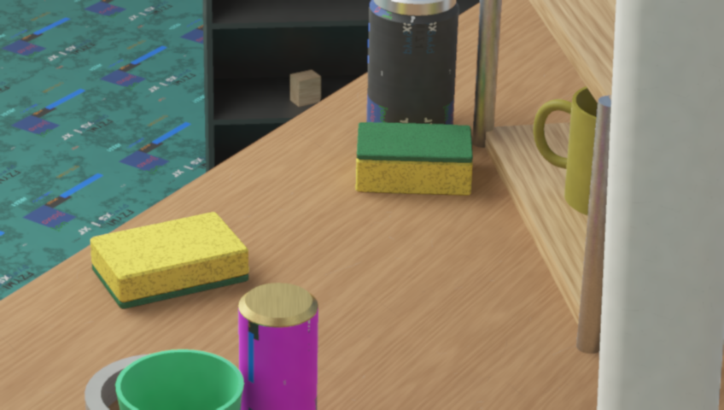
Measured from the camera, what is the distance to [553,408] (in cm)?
139.7

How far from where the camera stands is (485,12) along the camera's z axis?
1711 mm

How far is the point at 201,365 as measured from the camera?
128.8cm

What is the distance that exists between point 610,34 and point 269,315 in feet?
1.321

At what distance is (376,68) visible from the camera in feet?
5.719

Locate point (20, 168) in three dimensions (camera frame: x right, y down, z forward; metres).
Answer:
(-0.565, -0.060, 3.148)

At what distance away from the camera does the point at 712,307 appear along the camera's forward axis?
1015 mm

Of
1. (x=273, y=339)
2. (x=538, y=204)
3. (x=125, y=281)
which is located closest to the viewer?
(x=273, y=339)

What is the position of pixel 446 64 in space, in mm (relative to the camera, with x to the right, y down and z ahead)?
(78, -128, 1738)

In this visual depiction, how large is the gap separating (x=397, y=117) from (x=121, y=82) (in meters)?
1.777

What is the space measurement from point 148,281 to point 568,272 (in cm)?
33.8

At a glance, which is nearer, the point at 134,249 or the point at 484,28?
the point at 134,249

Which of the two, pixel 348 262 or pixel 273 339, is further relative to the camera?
pixel 348 262

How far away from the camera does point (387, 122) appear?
175.8cm

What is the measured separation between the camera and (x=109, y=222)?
9.819 feet

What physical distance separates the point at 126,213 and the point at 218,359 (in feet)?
5.784

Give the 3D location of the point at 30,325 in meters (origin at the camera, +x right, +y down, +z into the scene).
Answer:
(-0.258, 0.094, 1.481)

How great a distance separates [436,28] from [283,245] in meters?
0.259

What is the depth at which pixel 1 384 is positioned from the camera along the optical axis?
1.408 m

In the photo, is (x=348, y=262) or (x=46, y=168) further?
(x=46, y=168)

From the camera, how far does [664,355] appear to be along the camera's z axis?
1.019 m

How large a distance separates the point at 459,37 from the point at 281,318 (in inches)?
32.04

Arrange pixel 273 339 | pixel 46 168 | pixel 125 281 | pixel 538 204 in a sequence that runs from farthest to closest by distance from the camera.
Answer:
pixel 46 168
pixel 538 204
pixel 125 281
pixel 273 339
